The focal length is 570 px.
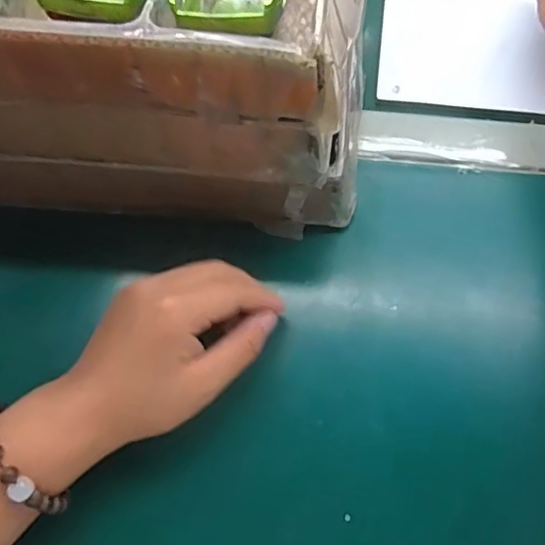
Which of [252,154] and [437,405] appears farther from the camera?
[437,405]

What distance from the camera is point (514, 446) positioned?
404 millimetres

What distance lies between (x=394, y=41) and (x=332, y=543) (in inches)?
15.13

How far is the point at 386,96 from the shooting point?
1.368ft

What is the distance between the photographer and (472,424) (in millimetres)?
420

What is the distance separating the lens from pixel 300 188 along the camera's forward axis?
33.2cm

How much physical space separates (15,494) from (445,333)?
289 mm

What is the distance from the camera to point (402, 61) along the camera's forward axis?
1.397ft

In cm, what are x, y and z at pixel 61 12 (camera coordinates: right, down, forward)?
(-9.8, -12.2, 26.9)

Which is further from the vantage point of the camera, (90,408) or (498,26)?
(498,26)

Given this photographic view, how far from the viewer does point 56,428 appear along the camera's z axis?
29.6 centimetres

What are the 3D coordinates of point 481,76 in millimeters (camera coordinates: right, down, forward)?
(161, -151, 412)

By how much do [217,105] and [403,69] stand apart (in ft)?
0.681

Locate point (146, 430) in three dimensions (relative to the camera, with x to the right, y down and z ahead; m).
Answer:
(-0.062, 0.079, 0.307)

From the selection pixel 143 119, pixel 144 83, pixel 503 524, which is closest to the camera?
pixel 144 83

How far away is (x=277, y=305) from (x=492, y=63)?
25.9cm

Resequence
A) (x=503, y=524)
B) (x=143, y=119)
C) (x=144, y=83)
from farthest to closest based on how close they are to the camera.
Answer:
(x=503, y=524) > (x=143, y=119) > (x=144, y=83)

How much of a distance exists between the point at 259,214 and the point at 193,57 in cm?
13.3

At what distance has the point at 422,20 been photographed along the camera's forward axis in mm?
440

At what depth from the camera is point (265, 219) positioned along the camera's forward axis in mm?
373

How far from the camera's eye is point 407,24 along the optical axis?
439 millimetres

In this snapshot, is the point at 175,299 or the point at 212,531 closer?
the point at 175,299

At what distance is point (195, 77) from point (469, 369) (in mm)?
293
